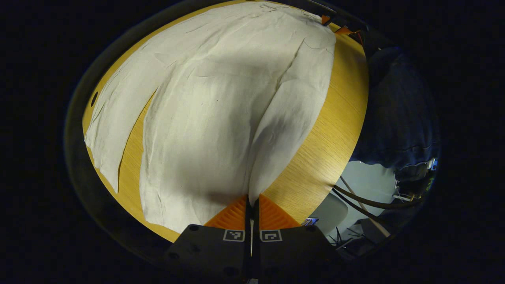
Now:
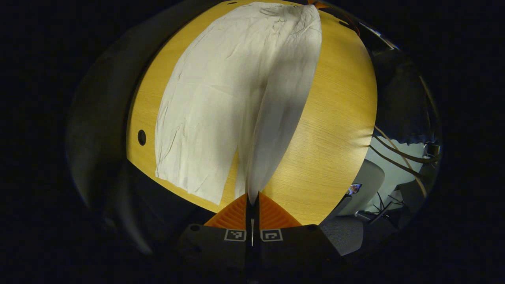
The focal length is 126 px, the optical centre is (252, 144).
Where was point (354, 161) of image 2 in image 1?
[317, 190]
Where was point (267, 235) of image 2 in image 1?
on the gripper
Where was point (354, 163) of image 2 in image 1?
[315, 194]
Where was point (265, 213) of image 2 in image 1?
on the gripper
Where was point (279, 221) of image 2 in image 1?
on the gripper
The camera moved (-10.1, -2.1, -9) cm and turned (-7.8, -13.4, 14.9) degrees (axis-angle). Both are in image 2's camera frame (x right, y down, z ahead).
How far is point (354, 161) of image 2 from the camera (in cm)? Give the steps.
Match in image 1: (317, 190)
Lens distortion: too large to triangulate
Estimated depth ≈ 20.4 cm
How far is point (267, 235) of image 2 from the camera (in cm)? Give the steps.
Match in image 1: it moves with the camera, so can't triangulate
Estimated depth ≈ 6.0 cm
